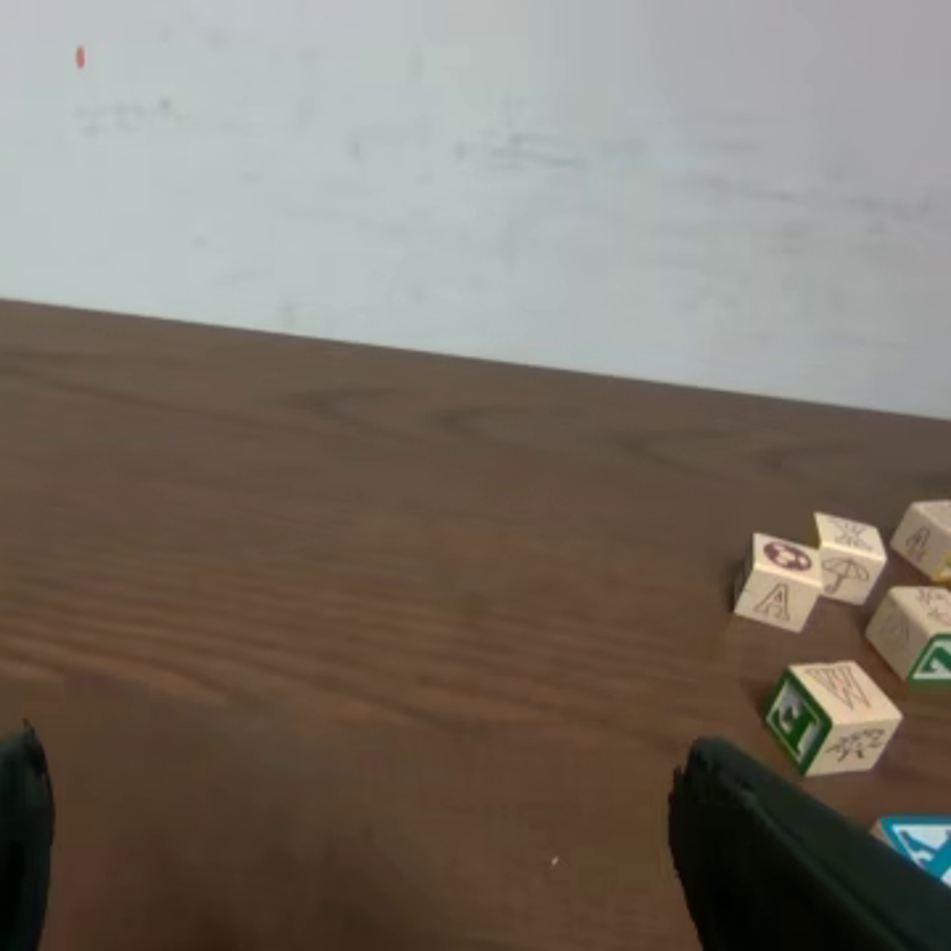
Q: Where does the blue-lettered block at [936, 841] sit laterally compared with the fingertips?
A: right: 17.8 cm
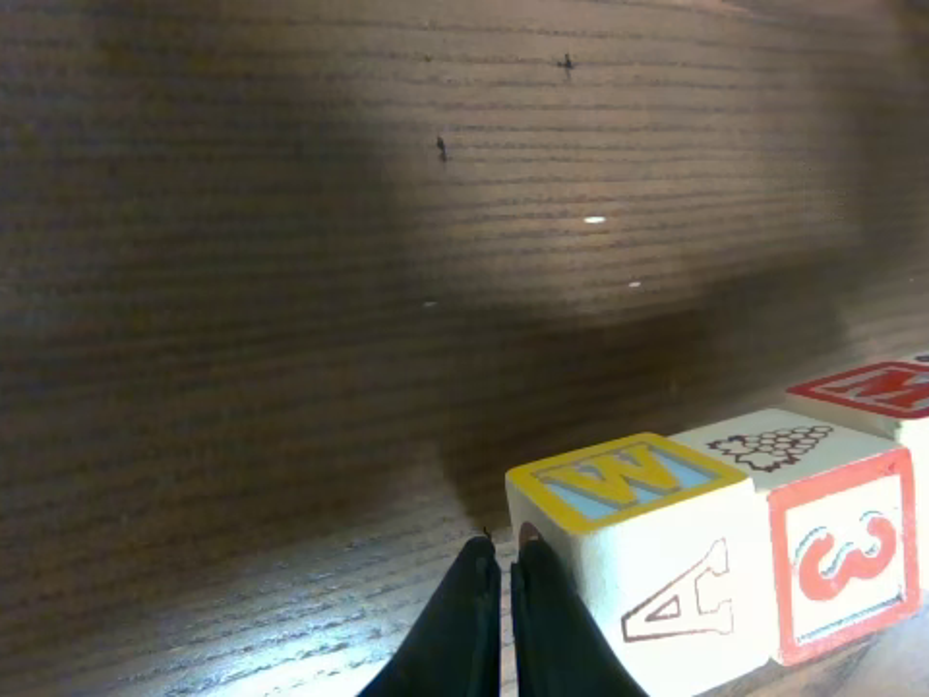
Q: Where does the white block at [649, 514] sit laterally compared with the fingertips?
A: right: 1.9 cm
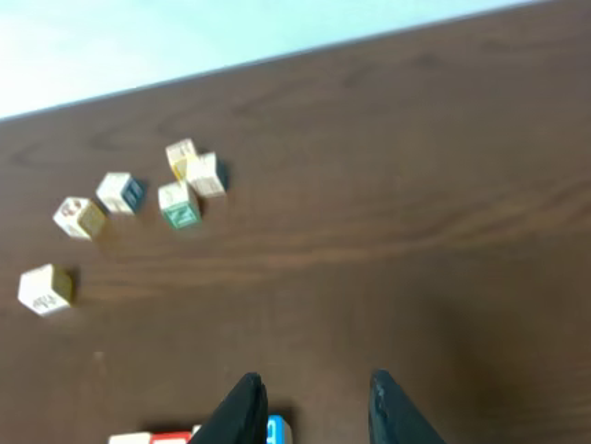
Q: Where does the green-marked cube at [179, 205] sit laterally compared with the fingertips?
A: left: 12.4 cm
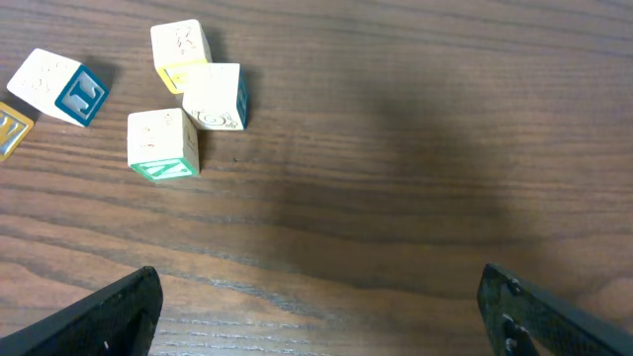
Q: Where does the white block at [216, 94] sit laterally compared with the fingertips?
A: left: 5.6 cm
